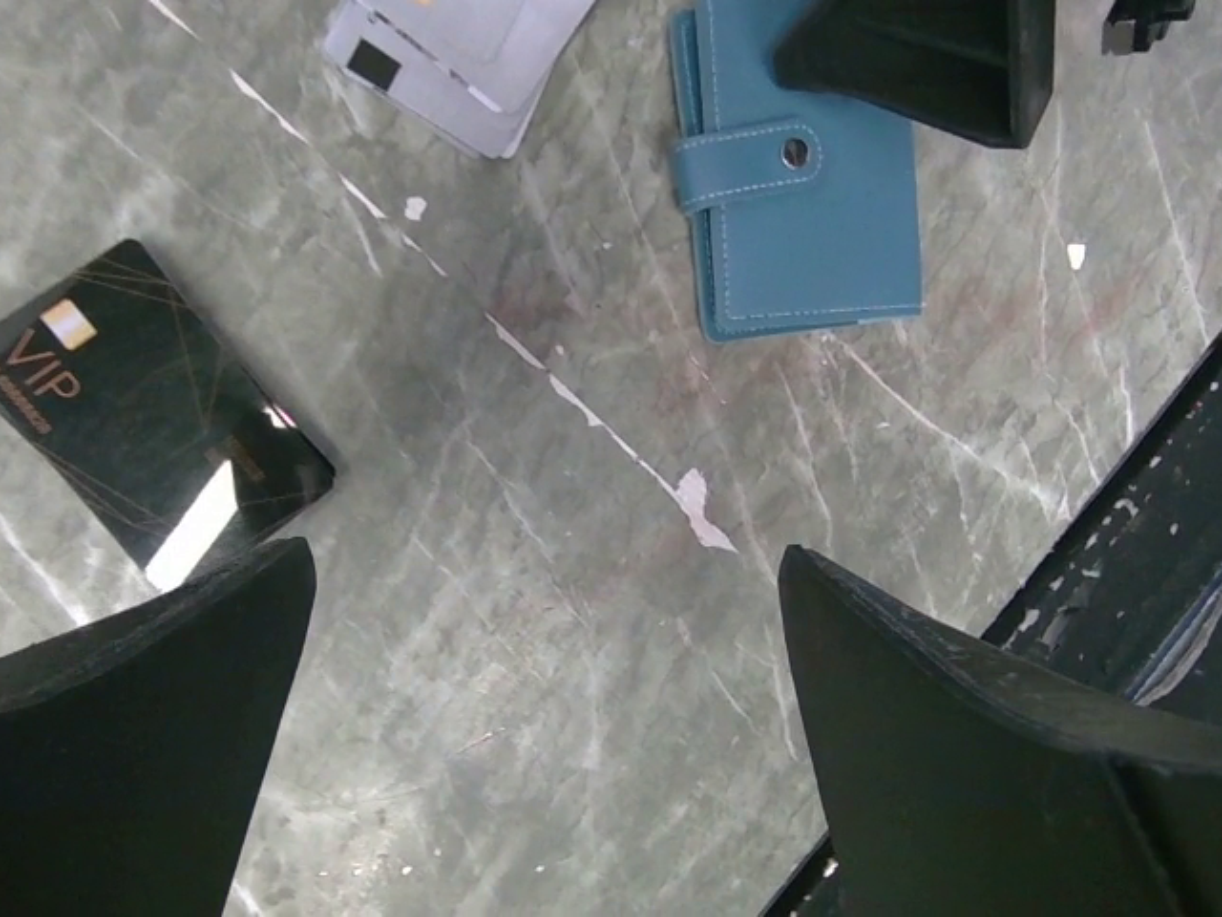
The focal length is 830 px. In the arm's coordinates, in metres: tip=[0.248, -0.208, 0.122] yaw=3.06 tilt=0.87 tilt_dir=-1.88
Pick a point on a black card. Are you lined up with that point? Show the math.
Black card: at (104, 371)
Going straight down, the gripper lands at: (466, 501)
Error right in the picture ≈ -0.099 m
Error up in the picture ≈ 0.037 m
Picture right, in the arm's axes = (cos(yaw), sin(yaw)) = (cos(3.06), sin(3.06)) = (-0.997, 0.082)
Picture up, in the arm's axes = (-sin(yaw), cos(yaw)) = (-0.082, -0.997)
Move = error right · picture right + error up · picture up = -0.099 · (-0.997, 0.082) + 0.037 · (-0.082, -0.997) = (0.096, -0.045) m
New position = tip + move = (0.248, -0.208) + (0.096, -0.045) = (0.344, -0.253) m
Distance to move = √(0.096² + (-0.045)²) = 0.106 m
Lined up (within 0.02 m)? 0.106 ≥ 0.02, so no
